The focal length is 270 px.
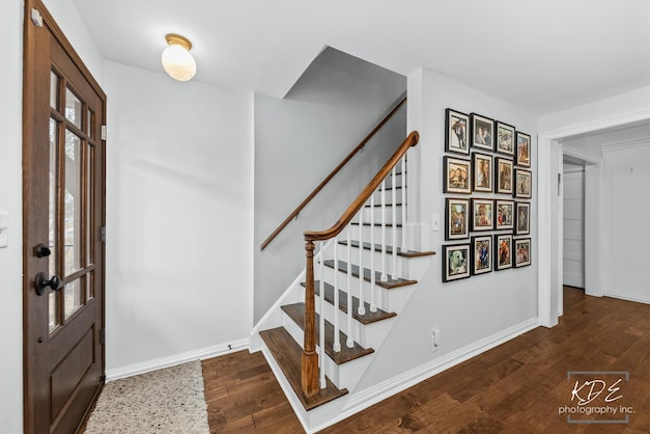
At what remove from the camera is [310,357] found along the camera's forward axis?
59.6 inches

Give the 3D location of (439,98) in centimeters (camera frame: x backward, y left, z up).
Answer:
(-205, -87, 90)

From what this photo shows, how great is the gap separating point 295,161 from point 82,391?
2.10 metres

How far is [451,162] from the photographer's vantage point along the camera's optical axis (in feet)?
6.85

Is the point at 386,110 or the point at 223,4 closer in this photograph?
the point at 223,4

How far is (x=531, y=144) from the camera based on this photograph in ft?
9.12

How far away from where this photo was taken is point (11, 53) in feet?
3.04

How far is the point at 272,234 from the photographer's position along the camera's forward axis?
7.80ft

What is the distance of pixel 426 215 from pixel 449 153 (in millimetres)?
540

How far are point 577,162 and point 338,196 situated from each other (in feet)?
12.0

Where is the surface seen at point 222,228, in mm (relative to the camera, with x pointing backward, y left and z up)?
(-2249, 863, -100)

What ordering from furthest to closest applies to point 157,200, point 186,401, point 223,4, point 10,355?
point 157,200 → point 186,401 → point 223,4 → point 10,355

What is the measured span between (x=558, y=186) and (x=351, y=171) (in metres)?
2.25

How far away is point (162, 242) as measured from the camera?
2043mm

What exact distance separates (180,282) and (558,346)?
3.30 meters

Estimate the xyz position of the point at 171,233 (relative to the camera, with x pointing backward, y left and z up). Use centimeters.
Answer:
(-207, 119, -12)

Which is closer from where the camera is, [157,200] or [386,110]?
[157,200]

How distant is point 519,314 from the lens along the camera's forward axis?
2675 millimetres

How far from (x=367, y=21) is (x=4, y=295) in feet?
6.40

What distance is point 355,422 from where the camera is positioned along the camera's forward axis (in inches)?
60.6

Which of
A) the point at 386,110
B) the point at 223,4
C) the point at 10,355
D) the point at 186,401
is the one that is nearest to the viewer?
the point at 10,355

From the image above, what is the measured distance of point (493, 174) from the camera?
2.40m

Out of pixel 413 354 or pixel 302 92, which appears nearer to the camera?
pixel 413 354
